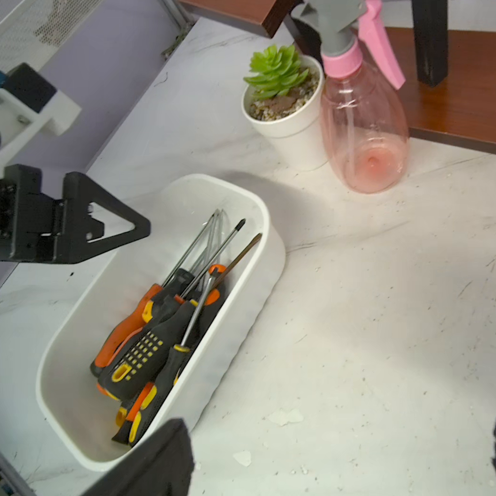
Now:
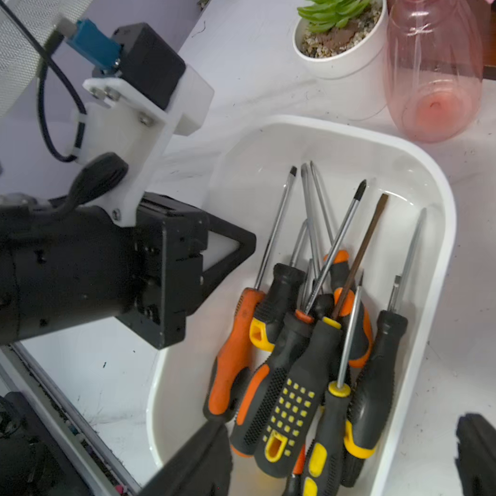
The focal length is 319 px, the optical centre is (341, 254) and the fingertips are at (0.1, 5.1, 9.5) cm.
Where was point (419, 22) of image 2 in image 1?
[346, 97]
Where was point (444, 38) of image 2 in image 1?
[368, 110]
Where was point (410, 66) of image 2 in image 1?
[345, 129]
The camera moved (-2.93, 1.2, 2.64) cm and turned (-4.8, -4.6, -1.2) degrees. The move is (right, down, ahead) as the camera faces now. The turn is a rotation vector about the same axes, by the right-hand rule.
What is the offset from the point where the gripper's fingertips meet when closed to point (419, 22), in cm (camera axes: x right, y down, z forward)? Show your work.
Match in image 1: (346, 97)
Lens distortion: small
Corrected for the turn = (346, 97) rotated by (4.8, 4.6, 1.2) degrees = (376, 62)
Parallax in x = 376 − 419 = -43 px
Pixels from centre = 376 − 341 = 35 px
Depth = (focal length × move right − pixels from centre × move ahead) / parallax = (319 × (-2.93) − 35 × 2.64) / (-43) = (-934.67 − 92.4) / (-43) = -1027.07 / (-43) = 23.9 cm
Right of the camera ≈ 5.9 cm
Down from the camera ≈ -16.2 cm
Offset = (right, down, depth) − fingertips = (5.9, -16.2, 23.9) − (0.1, 5.1, 9.5) = (5.8, -21.3, 14.4) cm
Is that point where the fingertips would close? no
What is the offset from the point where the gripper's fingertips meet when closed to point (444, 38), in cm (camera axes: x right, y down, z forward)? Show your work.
Match in image 1: (368, 110)
Lens distortion: small
Corrected for the turn = (368, 110) rotated by (4.8, 4.6, 1.2) degrees = (399, 76)
Parallax in x = 399 − 444 = -45 px
Pixels from centre = 399 − 341 = 58 px
Depth = (focal length × move right − pixels from centre × move ahead) / parallax = (319 × (-2.93) − 58 × 2.64) / (-45) = (-934.67 − 153.12) / (-45) = -1087.79 / (-45) = 24.2 cm
Right of the camera ≈ 7.9 cm
Down from the camera ≈ -15.3 cm
Offset = (right, down, depth) − fingertips = (7.9, -15.3, 24.2) − (0.1, 5.1, 9.5) = (7.8, -20.4, 14.7) cm
Is that point where the fingertips would close? no
